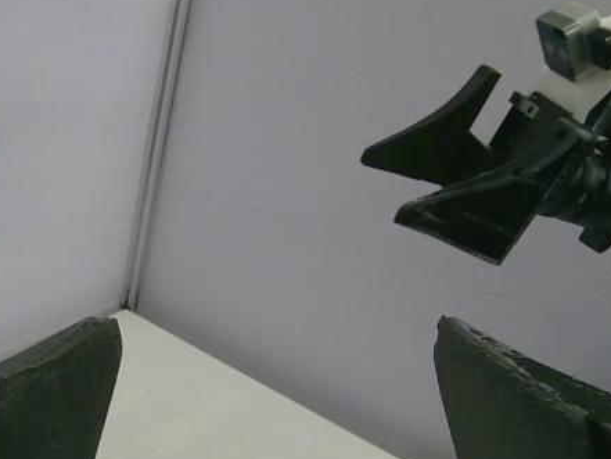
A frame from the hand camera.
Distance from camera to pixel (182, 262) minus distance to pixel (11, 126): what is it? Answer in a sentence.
Pixel (182, 262) sits deeper in the scene than pixel (11, 126), by 31.7 cm.
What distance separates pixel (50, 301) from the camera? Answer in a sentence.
The estimated depth of pixel (50, 301) from the camera is 90.2 cm.
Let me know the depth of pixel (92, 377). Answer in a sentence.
Seen from the camera, pixel (92, 377) lies at a depth of 12.4 cm.
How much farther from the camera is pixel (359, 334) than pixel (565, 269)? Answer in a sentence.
Taking pixel (565, 269) as the reference, pixel (359, 334) is farther away by 14.0 cm.
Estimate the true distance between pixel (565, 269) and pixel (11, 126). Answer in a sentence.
As the crow flies, pixel (565, 269) to pixel (11, 126) is 79.2 cm.
